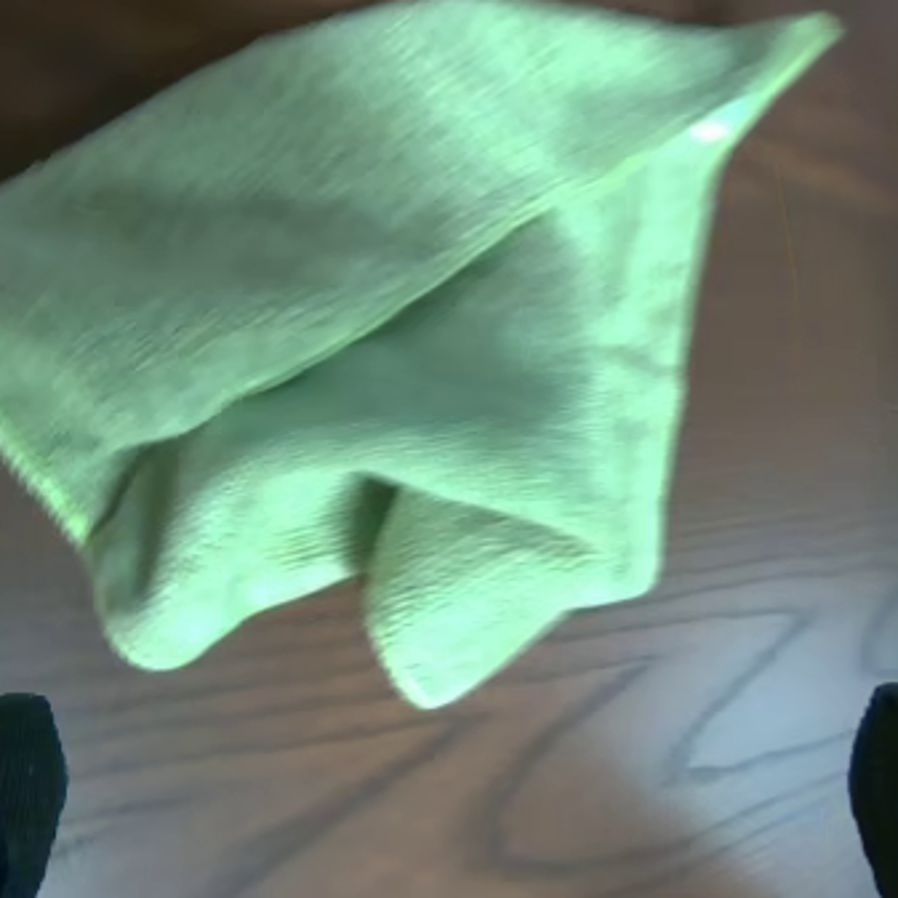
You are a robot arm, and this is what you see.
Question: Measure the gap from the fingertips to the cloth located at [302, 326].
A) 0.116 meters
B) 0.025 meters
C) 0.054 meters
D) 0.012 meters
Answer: A)

